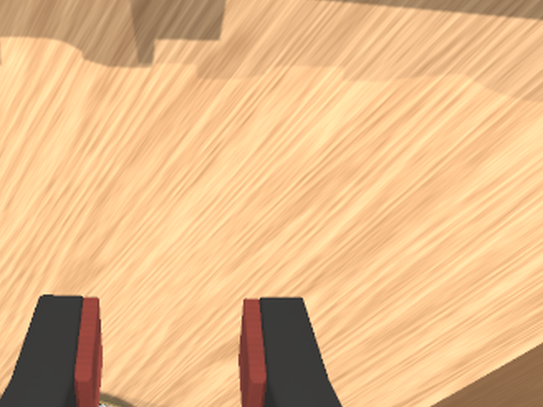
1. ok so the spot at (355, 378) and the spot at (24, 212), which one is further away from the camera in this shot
The spot at (355, 378).
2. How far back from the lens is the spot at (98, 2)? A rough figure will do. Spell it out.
One hundred seventy-three millimetres.
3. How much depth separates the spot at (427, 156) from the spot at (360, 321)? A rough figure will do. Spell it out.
Sixty-eight millimetres.
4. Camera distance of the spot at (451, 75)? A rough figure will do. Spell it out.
One hundred ninety-seven millimetres.
